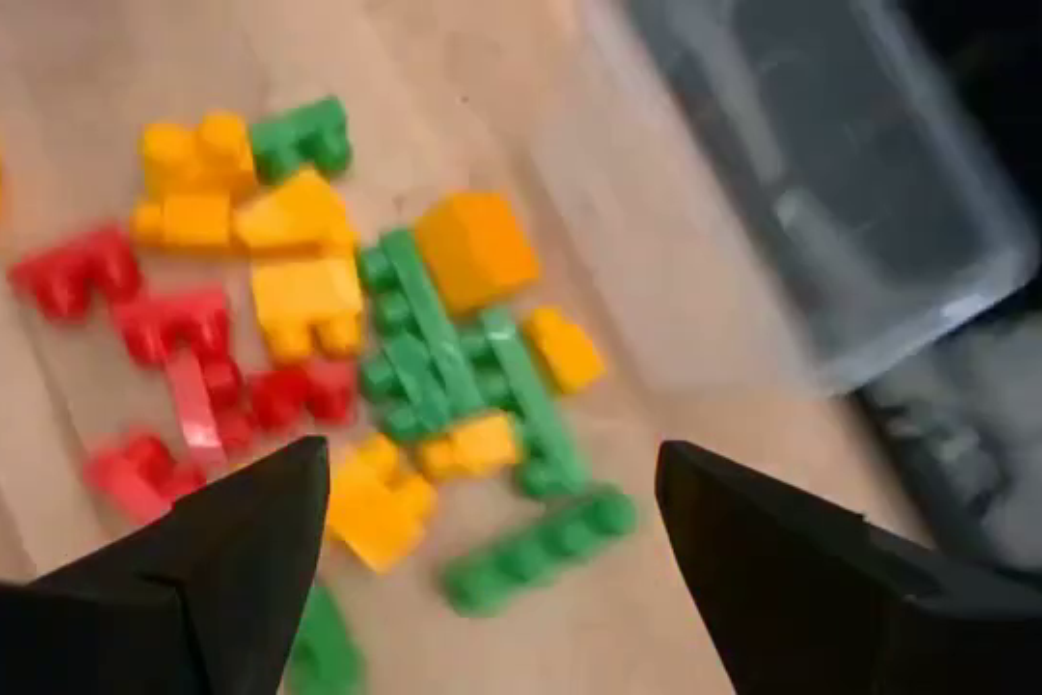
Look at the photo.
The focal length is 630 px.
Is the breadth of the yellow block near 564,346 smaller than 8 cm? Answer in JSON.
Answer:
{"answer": true}
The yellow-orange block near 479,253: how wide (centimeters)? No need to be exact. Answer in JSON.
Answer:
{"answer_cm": 6}
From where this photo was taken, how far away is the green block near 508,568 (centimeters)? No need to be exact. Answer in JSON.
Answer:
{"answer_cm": 38}
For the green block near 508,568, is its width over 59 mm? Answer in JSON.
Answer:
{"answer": false}
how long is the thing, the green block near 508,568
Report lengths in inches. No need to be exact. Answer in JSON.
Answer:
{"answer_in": 5}
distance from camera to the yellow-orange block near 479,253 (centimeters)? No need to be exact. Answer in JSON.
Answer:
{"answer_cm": 38}
